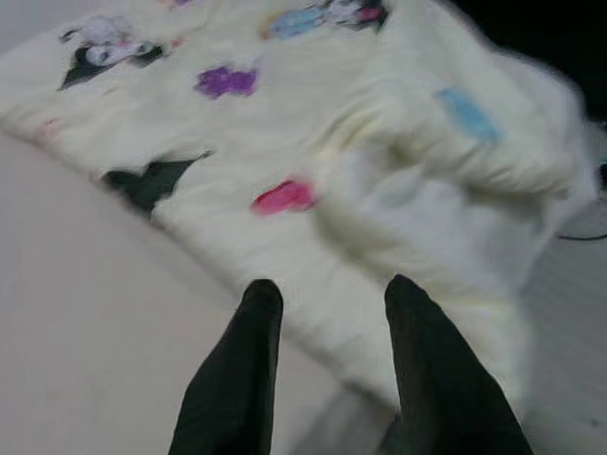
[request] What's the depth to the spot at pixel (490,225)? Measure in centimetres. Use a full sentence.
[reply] From the lens, the spot at pixel (490,225) is about 43.1 cm away.
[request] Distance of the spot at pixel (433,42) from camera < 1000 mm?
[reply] yes
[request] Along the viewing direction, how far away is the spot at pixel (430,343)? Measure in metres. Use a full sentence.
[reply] The spot at pixel (430,343) appears at a camera distance of 0.077 m.
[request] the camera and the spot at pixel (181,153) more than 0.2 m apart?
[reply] yes
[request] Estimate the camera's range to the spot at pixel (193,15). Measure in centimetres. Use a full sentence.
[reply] In this image, the depth of the spot at pixel (193,15) is roughly 79.6 cm.
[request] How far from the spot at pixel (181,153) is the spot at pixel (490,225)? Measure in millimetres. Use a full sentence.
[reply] The actual distance between the spot at pixel (490,225) and the spot at pixel (181,153) is close to 380 mm.
